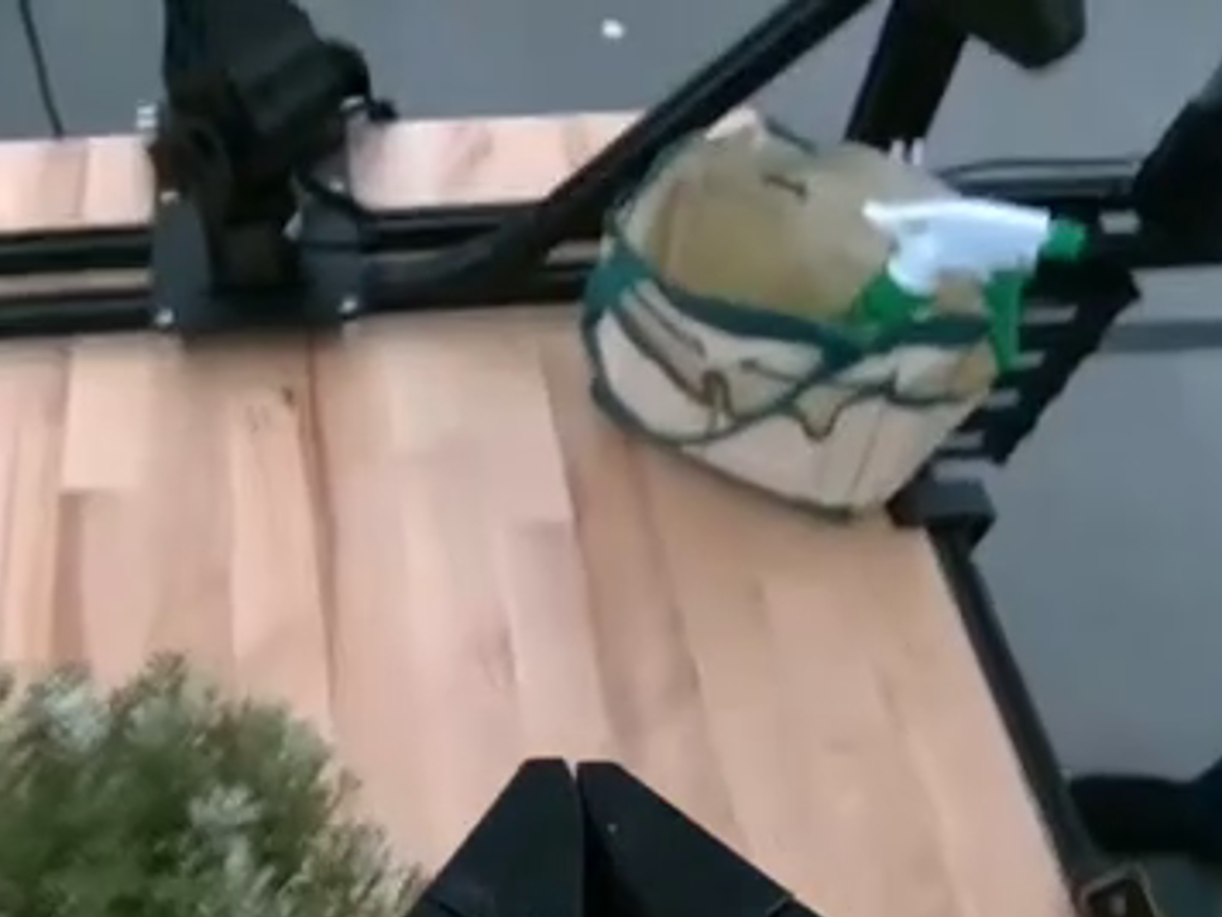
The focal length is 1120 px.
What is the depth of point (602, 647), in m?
0.57
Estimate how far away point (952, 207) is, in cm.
51.2
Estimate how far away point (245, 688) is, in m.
0.55
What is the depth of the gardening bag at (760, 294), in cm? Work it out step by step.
True span ~ 19.9 cm
Edges: (610, 230), (986, 391)
Apparent span = sqrt((986 - 610)**2 + (391 - 230)**2) = 409 px
Depth = focal length * true span / apparent span = 1120 * 19.9 / 409 = 54.5 cm
